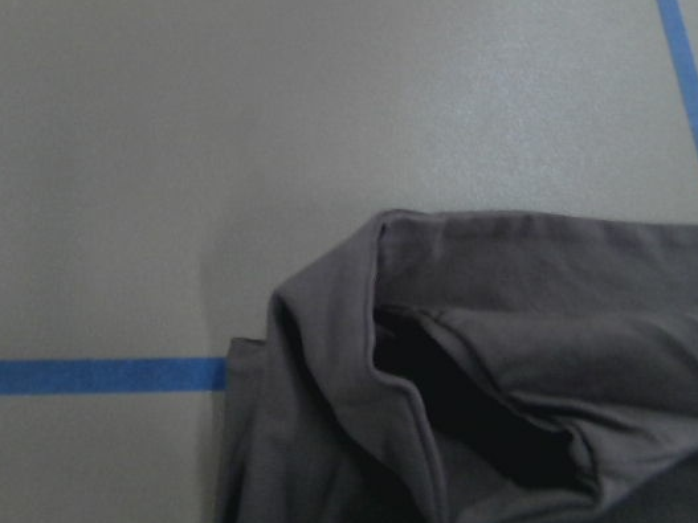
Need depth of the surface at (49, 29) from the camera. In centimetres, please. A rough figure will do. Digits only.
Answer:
22
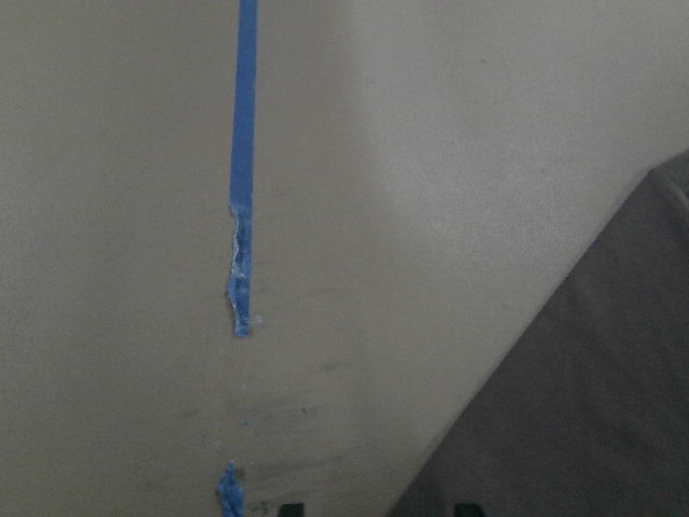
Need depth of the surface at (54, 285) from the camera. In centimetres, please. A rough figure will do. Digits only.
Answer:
20
